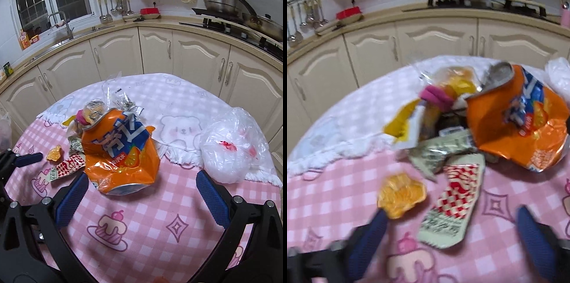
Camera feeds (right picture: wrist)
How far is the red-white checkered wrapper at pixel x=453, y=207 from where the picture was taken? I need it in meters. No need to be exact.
0.12 m
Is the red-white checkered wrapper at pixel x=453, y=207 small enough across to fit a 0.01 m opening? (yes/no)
no
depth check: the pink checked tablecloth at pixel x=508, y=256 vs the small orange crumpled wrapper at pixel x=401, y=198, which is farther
the small orange crumpled wrapper
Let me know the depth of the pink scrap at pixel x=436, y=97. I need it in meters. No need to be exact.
0.14 m
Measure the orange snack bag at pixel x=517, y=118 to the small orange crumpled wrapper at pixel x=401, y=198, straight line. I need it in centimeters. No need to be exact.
12 cm
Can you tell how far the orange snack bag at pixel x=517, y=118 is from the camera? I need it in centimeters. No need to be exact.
15 cm
